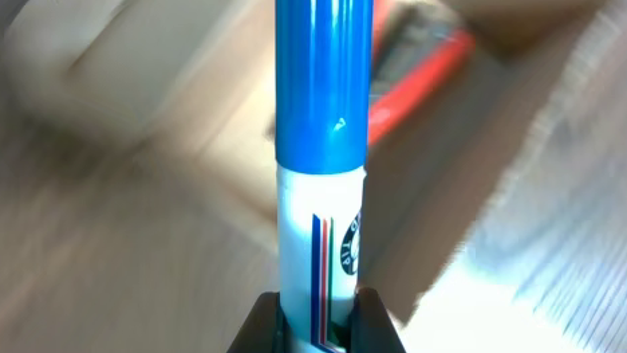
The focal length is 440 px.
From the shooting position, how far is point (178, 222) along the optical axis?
275 mm

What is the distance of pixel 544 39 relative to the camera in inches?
10.15

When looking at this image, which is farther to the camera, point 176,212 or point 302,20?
point 176,212

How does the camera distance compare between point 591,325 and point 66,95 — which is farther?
point 591,325

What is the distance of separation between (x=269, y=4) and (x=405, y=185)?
0.490 feet

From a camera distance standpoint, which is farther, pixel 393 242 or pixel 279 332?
pixel 393 242

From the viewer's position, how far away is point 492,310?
0.952 feet

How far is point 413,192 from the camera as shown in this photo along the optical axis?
0.936ft

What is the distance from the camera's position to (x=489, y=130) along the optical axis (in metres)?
0.259

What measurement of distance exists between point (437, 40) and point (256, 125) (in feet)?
0.434

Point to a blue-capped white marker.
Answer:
(324, 121)

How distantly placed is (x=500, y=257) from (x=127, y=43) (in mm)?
282

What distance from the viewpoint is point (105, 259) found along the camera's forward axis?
27.1 cm

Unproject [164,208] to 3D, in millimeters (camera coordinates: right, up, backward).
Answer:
(-95, -20, -275)

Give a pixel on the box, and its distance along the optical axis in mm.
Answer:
(130, 40), 276 mm

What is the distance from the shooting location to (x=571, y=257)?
29.6 centimetres

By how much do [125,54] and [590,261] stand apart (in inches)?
13.32

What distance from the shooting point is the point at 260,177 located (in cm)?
28.0

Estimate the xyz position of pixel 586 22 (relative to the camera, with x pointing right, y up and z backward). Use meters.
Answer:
(0.136, 0.077, -0.215)
